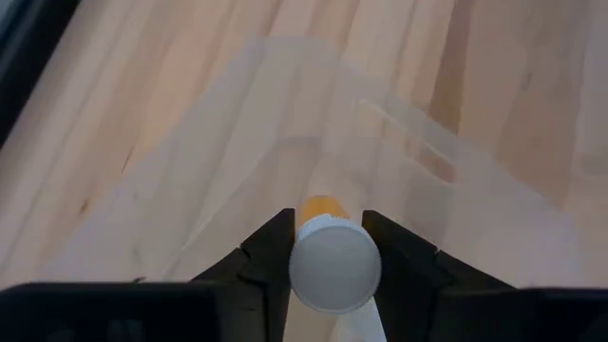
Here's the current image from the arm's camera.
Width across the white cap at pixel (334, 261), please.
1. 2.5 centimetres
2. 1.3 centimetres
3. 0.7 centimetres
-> 1
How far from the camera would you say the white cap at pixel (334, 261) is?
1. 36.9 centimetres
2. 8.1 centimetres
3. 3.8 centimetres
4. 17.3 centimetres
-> 2
